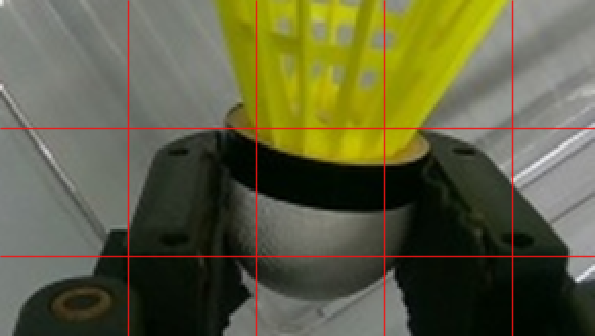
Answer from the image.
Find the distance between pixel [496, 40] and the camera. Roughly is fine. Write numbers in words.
eighteen centimetres
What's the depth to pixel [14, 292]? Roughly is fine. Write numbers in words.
seventeen centimetres
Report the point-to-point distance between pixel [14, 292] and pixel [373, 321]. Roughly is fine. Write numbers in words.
nine centimetres
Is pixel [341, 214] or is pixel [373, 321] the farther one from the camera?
pixel [373, 321]
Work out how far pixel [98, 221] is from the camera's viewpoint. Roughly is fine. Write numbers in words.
seventeen centimetres
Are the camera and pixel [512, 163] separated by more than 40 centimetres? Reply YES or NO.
NO
